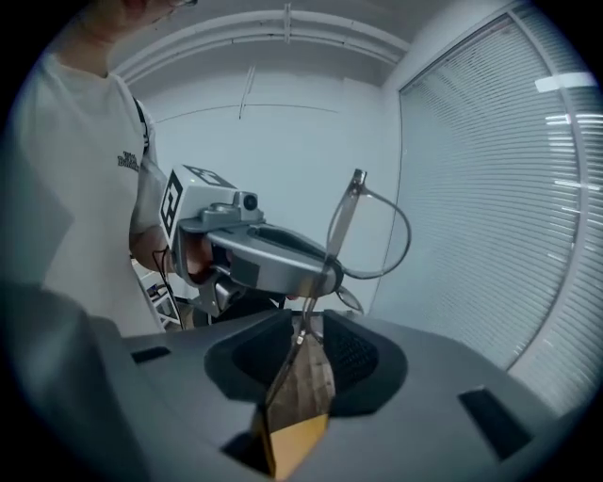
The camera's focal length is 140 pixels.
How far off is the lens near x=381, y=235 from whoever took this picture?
I'd say 1223 mm.

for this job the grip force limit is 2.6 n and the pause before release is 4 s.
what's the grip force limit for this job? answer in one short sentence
the grip force limit is 2.6 n.

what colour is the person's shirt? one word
white

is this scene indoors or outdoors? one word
indoors

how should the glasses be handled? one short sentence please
hold them gently by the frame and don't squeeze or scratch the lenses.

